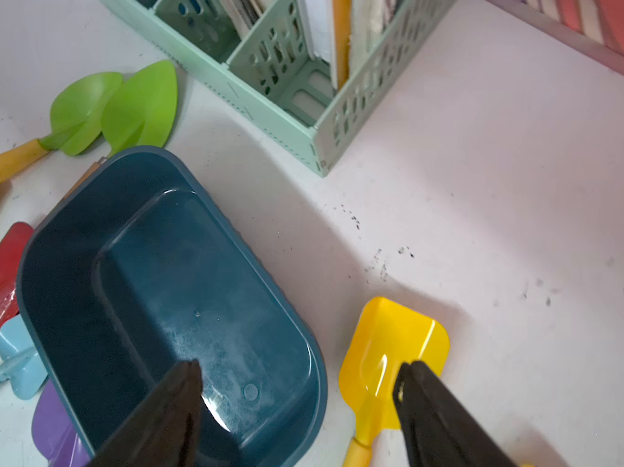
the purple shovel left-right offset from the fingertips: 223 mm left.
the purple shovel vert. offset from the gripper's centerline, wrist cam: 209 mm down.
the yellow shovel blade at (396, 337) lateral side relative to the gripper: Right.
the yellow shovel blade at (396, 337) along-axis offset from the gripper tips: 108 mm.
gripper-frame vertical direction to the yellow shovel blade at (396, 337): Down.
